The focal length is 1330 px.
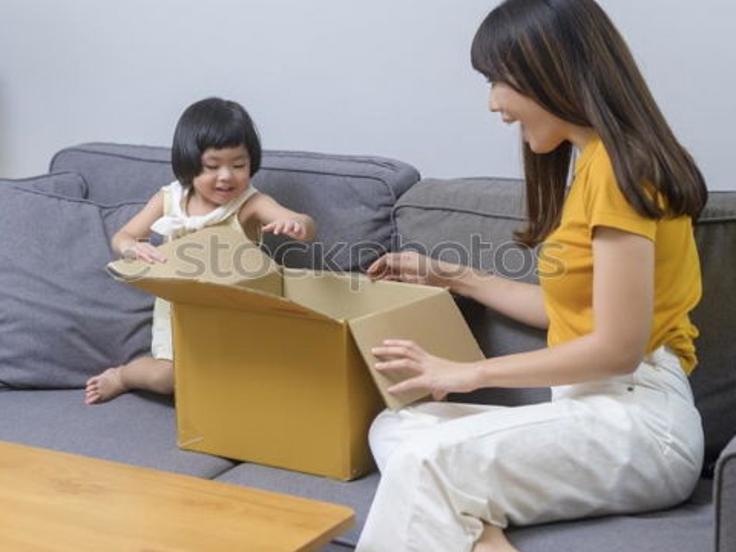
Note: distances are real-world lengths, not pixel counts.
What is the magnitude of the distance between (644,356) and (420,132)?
96cm

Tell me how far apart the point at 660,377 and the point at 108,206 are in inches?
51.1

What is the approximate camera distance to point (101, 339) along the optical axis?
270 cm

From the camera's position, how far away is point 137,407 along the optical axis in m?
2.59

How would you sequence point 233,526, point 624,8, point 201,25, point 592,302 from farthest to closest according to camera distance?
point 201,25, point 624,8, point 592,302, point 233,526

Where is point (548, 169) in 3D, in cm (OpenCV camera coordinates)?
(31, -18, 227)

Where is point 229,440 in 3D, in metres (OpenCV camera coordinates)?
(-0.24, 0.29, 2.34)

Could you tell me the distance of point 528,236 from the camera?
2.33 metres

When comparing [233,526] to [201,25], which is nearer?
[233,526]

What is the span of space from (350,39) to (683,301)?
1.13 m

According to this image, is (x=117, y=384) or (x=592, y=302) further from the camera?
(x=117, y=384)

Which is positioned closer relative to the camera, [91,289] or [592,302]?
[592,302]

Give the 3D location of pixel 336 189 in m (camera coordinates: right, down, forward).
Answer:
(-0.06, -0.17, 2.68)

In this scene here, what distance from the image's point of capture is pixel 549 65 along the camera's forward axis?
6.77 feet

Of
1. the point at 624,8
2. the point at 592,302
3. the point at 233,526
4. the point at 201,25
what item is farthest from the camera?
the point at 201,25

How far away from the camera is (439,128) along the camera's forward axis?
288 cm

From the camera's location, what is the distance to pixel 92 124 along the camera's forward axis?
134 inches

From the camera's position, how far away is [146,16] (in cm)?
325

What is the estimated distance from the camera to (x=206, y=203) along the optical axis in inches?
107

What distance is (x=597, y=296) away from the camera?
6.60 ft

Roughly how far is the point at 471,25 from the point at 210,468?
1.10 meters

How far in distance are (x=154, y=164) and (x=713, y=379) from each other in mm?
1327

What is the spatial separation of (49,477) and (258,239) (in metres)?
0.86
